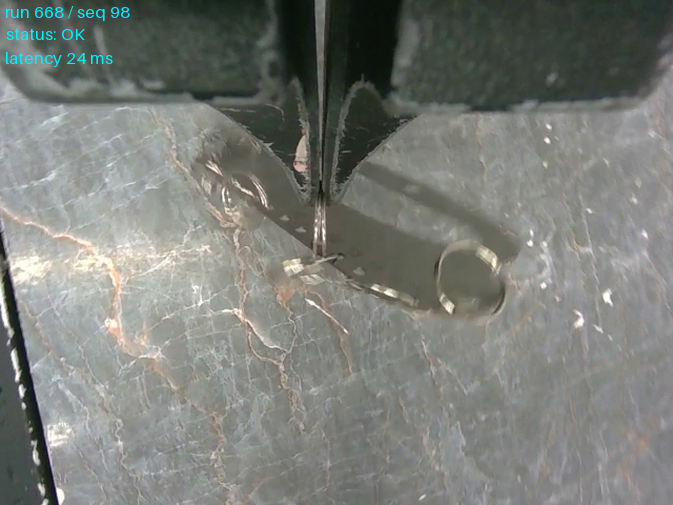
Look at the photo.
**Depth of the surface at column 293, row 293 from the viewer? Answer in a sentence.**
The surface at column 293, row 293 appears at a camera distance of 25.0 cm.

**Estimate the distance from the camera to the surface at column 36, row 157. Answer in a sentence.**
From the viewpoint of this photo, the surface at column 36, row 157 is 20.1 cm away.

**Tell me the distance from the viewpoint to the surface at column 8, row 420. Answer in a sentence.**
In camera coordinates, the surface at column 8, row 420 has a depth of 22.8 cm.

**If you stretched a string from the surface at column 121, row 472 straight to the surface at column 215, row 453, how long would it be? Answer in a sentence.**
The real-world distance between the surface at column 121, row 472 and the surface at column 215, row 453 is approximately 5.3 cm.

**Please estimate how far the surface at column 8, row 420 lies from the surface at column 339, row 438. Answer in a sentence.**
The surface at column 339, row 438 lies at a distance from the surface at column 8, row 420 of about 18.3 cm.

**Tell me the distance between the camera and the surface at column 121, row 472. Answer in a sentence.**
By my estimate, the surface at column 121, row 472 is 25.1 cm from the camera.

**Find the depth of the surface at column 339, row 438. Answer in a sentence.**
Seen from the camera, the surface at column 339, row 438 lies at a depth of 28.2 cm.

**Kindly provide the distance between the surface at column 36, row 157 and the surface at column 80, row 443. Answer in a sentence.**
Taking depth into account, the surface at column 36, row 157 and the surface at column 80, row 443 are 15.4 cm apart.

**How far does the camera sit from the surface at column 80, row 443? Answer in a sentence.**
Relative to the camera, the surface at column 80, row 443 sits at a depth of 24.1 cm.

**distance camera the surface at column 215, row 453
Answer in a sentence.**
The scene depth at the surface at column 215, row 453 is 26.3 cm.

